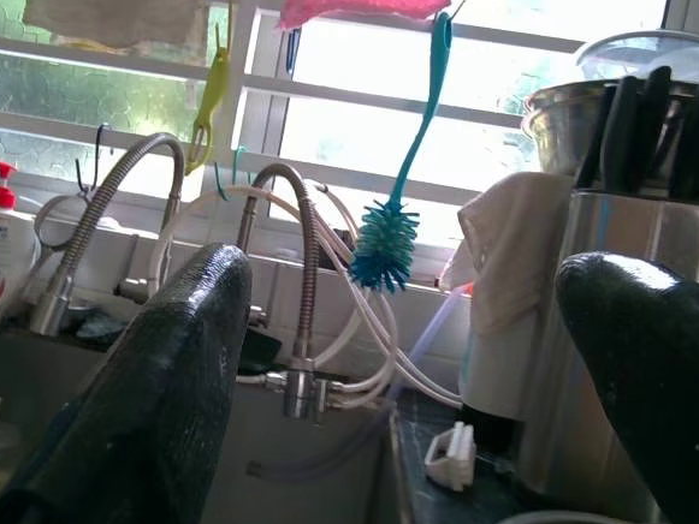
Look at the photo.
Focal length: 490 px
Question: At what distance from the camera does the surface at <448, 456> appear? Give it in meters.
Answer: Close to 0.345 m.

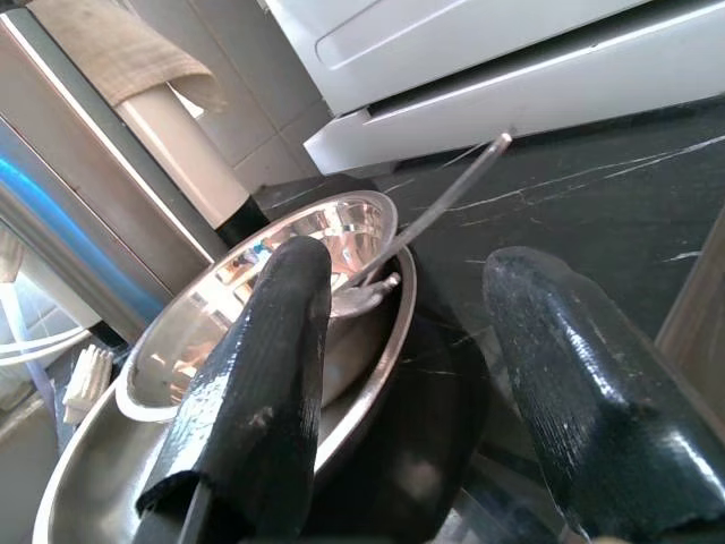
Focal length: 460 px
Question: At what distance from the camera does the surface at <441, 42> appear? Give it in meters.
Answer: Close to 0.365 m.

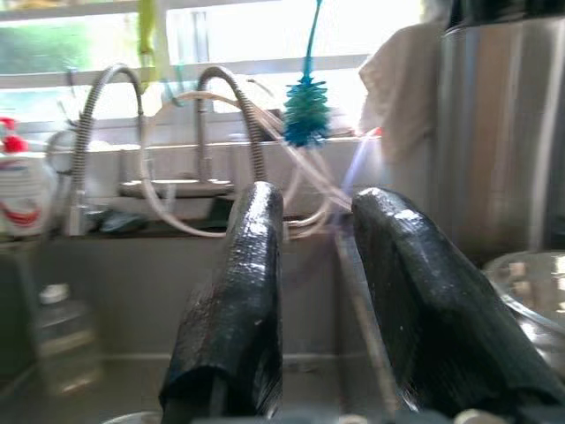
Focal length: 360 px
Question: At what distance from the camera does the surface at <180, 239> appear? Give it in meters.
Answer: Close to 0.549 m.

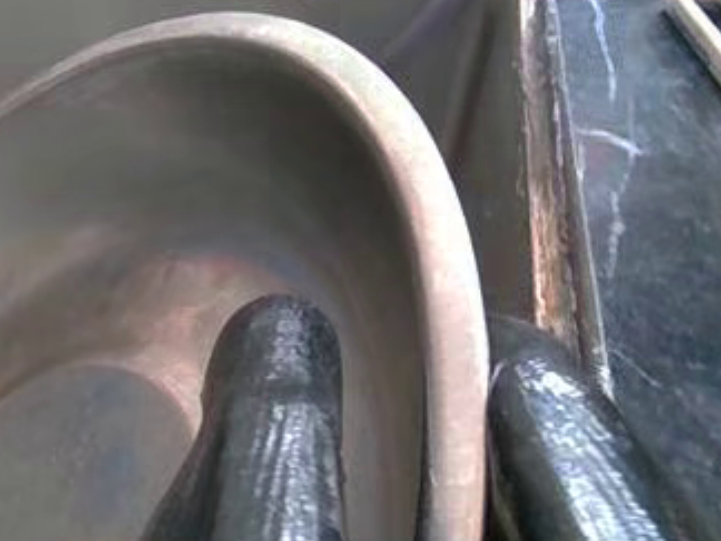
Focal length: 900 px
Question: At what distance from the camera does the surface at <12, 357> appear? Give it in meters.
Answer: Close to 0.194 m.

